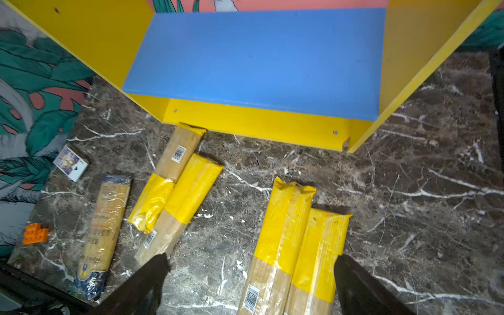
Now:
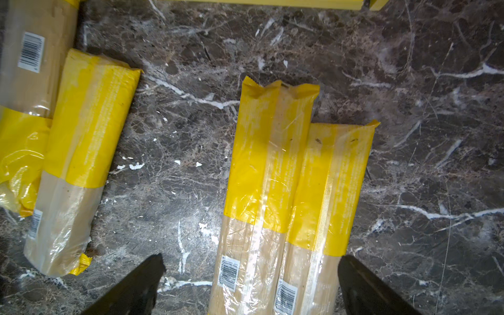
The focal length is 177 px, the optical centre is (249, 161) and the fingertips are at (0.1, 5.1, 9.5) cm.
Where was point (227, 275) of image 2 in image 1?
[250, 299]
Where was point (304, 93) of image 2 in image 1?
[307, 191]
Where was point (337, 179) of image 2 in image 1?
[325, 245]
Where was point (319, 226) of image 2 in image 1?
[313, 275]
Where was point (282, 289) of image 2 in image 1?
out of view
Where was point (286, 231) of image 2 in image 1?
[292, 274]
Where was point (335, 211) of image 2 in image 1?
[324, 266]
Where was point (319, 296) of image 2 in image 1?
out of view
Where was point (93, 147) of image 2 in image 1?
[192, 201]
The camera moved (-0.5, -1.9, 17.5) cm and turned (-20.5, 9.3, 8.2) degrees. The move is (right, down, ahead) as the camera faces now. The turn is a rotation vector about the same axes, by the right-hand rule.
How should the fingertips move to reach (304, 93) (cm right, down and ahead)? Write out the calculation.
Match in image 1: (307, 191)
Lens distortion: small
Corrected for the turn = (307, 191) rotated by (20.5, -9.3, -8.2) degrees = (276, 121)
Shift in x = 276 − 304 = -28 px
Pixels from centre = 276 − 249 = 27 px
Depth = (focal length × move right − pixels from centre × move ahead) / shift = (177 × (-0.5) − 27 × 17.5) / (-28) = (-88.5 − 472.5) / (-28) = -561 / (-28) = 20.0 cm
Right of the camera ≈ 6.3 cm
Down from the camera ≈ -7.2 cm
Offset = (right, down, depth) − fingertips = (6.3, -7.2, 20.0) − (0.1, 5.1, 9.5) = (6.2, -12.3, 10.5) cm
Would the fingertips close on that exact spot? no
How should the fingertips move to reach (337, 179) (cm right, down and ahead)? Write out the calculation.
Match in image 1: (325, 245)
Lens distortion: small
Corrected for the turn = (325, 245) rotated by (20.5, -9.3, -8.2) degrees = (293, 166)
Shift in x = 293 − 337 = -44 px
Pixels from centre = 293 − 249 = 44 px
Depth = (focal length × move right − pixels from centre × move ahead) / shift = (177 × (-0.5) − 44 × 17.5) / (-44) = (-88.5 − 770) / (-44) = -858.5 / (-44) = 19.5 cm
Right of the camera ≈ 9.8 cm
Down from the camera ≈ 1.8 cm
Offset = (right, down, depth) − fingertips = (9.8, 1.8, 19.5) − (0.1, 5.1, 9.5) = (9.7, -3.3, 10.0) cm
Would the fingertips close on that exact spot? no
